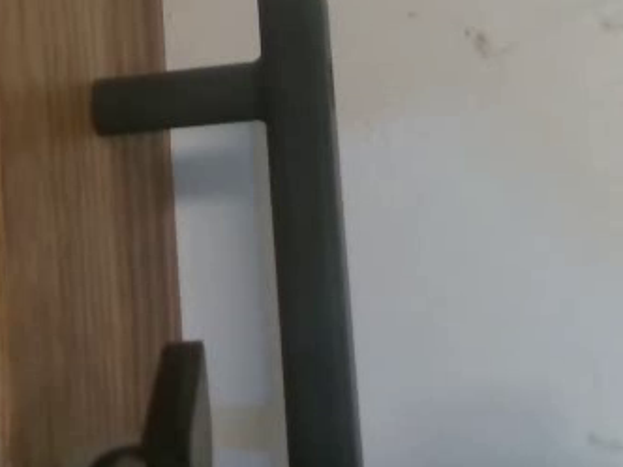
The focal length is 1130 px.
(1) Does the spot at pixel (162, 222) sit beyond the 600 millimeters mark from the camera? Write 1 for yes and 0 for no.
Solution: 0
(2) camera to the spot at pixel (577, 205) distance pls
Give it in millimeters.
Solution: Looks like 303 millimeters.
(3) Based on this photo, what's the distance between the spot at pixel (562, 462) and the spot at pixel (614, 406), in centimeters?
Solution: It comes to 2.0 centimeters.
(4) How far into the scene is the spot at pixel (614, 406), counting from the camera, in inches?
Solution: 11.8 inches.
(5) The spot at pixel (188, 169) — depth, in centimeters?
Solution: Its depth is about 32.3 centimeters.
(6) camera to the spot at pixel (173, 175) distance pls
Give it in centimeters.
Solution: Roughly 32.3 centimeters.
